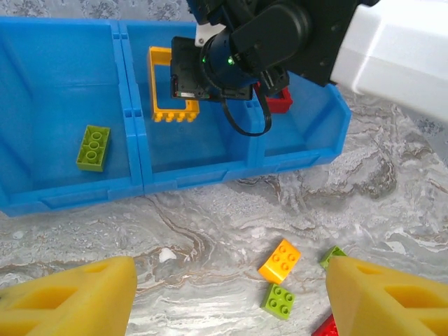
Operator: For the orange lego near (280, 261), is its width over 2 centimetres? Write 1 for yes and 0 for no.
Robot: 1
Operator: how wide is the lime green lego near (93, 148), more than 2 centimetres? Write 1 for yes and 0 for no.
Robot: 1
Operator: Tell me how long the orange lego near (280, 261) is, end to end.
Robot: Approx. 5.9 centimetres.
Operator: Tell me the distance from the viewpoint to the lime green lego near (93, 148).
Robot: Approx. 38.6 centimetres.
Operator: i need the depth for the orange lego near (280, 261)
Robot: Approx. 36.5 centimetres.
